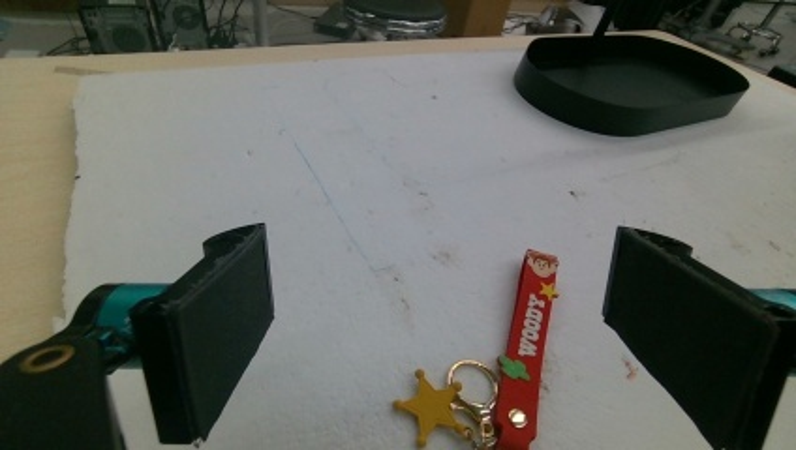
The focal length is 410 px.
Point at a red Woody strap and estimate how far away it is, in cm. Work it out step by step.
Location: (520, 360)
Opposite edges: (507, 348), (544, 353)
Apparent size = √((544 − 507)² + (353 − 348)²) = 37 px
Physical size ≈ 1.7 cm
Depth = focal length × physical size / apparent size = 410 × 1.7 / 37 = 18.8 cm
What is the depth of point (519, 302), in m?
0.201
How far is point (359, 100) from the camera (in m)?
0.350
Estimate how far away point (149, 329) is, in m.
0.061
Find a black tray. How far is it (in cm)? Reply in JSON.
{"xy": [626, 85], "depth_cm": 47.5}
